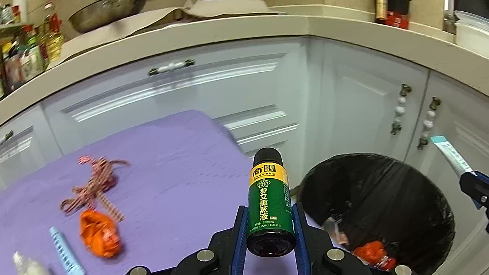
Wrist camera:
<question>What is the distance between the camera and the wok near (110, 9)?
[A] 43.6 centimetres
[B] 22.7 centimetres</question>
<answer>A</answer>
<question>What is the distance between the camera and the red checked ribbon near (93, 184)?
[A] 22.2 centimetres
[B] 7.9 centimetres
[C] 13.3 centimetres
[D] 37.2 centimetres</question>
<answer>A</answer>
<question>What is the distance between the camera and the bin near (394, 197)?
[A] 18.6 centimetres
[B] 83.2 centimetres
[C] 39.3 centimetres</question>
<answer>C</answer>
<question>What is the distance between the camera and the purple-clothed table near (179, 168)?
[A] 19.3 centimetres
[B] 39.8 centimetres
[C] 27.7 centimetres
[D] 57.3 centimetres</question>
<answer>C</answer>
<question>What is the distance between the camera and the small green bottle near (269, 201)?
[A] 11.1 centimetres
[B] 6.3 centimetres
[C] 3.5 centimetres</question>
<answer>A</answer>
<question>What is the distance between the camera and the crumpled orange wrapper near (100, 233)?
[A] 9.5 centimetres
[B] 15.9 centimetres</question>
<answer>B</answer>
